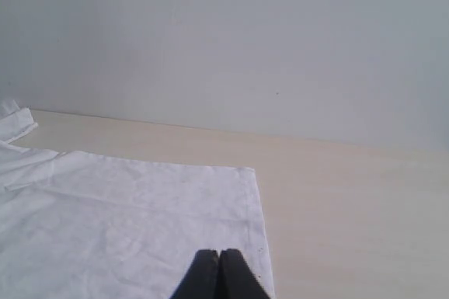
am i left of the hem @ (262,234)
Return JSON.
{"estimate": true}
how far in front of the tool tip is the hem @ (262,234), along the approach
Use centimeters. Roughly is fine. Return JSON.
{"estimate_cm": 29}
